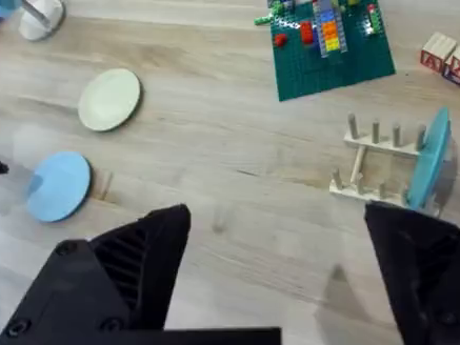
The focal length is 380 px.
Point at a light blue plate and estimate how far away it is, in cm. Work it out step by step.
Position in the image: (61, 179)
Opposite edges: (47, 221), (70, 151)
Size in the image = √((70 - 47)² + (221 - 151)²) = 74 px
Physical size ≈ 11.5 cm
Distance = focal length · physical size / size in the image = 380 · 11.5 / 74 = 59.1 cm
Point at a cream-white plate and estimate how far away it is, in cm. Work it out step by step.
Position in the image: (110, 98)
Opposite edges: (84, 125), (135, 74)
Size in the image = √((135 - 84)² + (125 - 74)²) = 72 px
Physical size ≈ 11.6 cm
Distance = focal length · physical size / size in the image = 380 · 11.6 / 72 = 61.2 cm
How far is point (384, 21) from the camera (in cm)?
53.8
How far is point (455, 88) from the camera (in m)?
0.478
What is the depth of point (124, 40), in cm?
67.3
